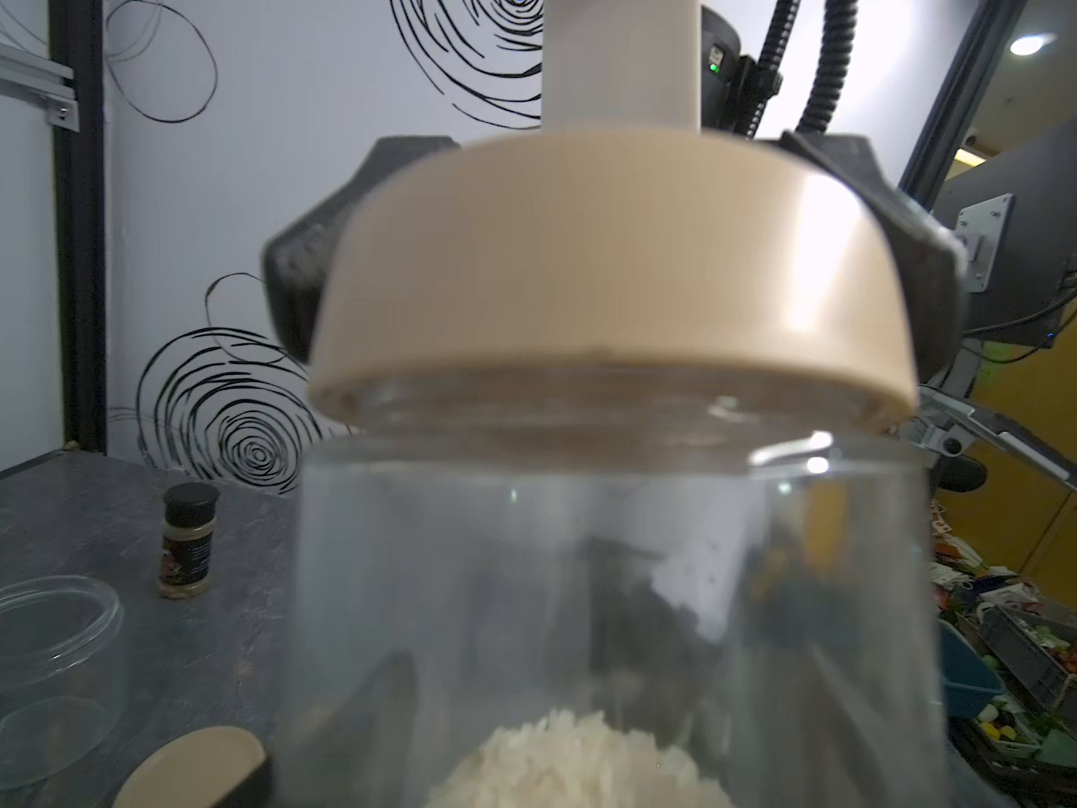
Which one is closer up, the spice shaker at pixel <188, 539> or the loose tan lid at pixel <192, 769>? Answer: The loose tan lid.
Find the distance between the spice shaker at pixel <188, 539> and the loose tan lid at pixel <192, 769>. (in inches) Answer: 8.0 in.
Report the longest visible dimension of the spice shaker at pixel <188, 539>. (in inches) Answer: 4.5 in.
